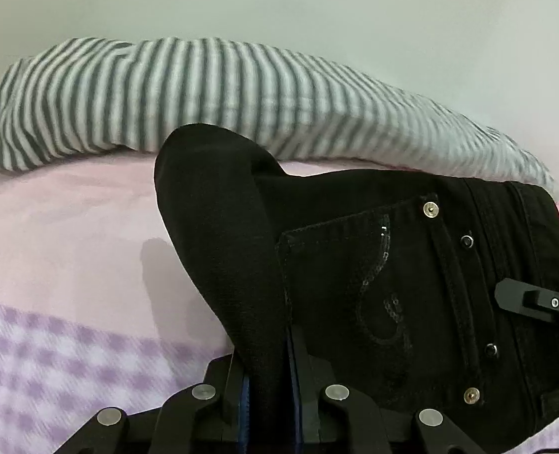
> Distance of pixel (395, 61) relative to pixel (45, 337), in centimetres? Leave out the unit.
55.3
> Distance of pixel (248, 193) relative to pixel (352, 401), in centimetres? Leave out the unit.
9.7
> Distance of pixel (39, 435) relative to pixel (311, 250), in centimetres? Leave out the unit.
21.8
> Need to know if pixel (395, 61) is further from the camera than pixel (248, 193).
yep
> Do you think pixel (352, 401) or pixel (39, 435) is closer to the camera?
pixel (352, 401)
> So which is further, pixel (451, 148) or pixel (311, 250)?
pixel (451, 148)
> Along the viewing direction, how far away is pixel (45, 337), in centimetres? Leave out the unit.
16.4
